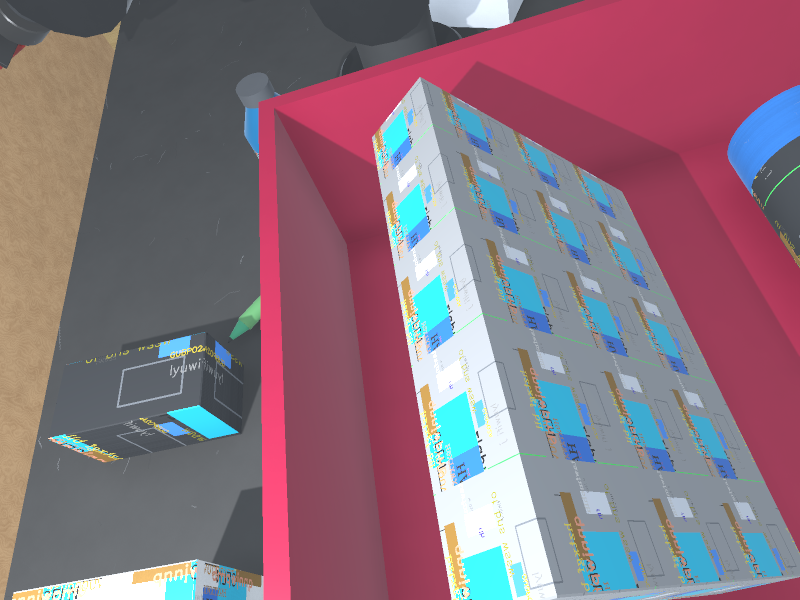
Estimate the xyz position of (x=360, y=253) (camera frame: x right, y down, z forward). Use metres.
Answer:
(-0.037, -0.044, 0.541)

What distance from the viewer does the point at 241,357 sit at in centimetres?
51.6

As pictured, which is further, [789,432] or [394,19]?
[394,19]

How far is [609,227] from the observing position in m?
0.405

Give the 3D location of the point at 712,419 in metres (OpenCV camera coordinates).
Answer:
(0.184, 0.071, 0.338)

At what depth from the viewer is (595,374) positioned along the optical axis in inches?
11.22

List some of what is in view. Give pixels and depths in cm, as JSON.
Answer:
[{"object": "box", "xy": [149, 399], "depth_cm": 43.5}]

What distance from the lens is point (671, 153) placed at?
20.13 inches

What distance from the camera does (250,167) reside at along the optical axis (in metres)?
0.648

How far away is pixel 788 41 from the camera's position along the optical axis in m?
0.429

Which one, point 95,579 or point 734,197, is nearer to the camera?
point 95,579

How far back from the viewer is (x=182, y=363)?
0.445 m

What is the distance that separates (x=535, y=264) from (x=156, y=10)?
85.7 cm

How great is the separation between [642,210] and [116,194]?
579 mm

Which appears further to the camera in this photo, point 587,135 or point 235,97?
point 235,97

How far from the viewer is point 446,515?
0.244m

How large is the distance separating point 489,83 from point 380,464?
0.295 meters

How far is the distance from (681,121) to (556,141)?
0.107m
